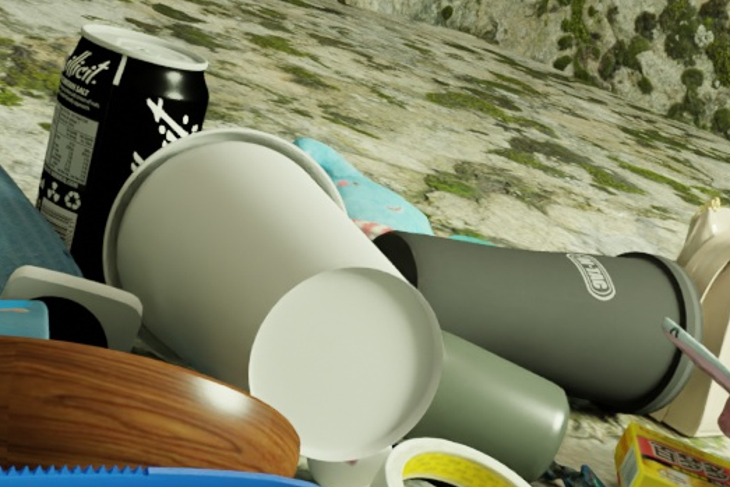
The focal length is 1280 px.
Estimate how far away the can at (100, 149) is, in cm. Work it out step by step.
Edges: (192, 52), (82, 274)
Actual span across the line of sight ≈ 14.1 cm
Span in pixels = √((192 - 82)² + (274 - 52)²) = 248 px
Depth = focal length · actual span / span in pixels = 1280 · 14.1 / 248 = 72.8 cm
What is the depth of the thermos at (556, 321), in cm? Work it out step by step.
Edges: (394, 264), (698, 294)
Actual span across the line of sight ≈ 18.5 cm
Span in pixels = √((698 - 394)² + (294 - 264)²) = 305 px
Depth = focal length · actual span / span in pixels = 1280 · 18.5 / 305 = 77.6 cm
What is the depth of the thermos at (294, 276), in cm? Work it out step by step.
Edges: (157, 152), (390, 447)
Actual span across the line of sight ≈ 17.7 cm
Span in pixels = √((390 - 157)² + (447 - 152)²) = 376 px
Depth = focal length · actual span / span in pixels = 1280 · 17.7 / 376 = 60.3 cm
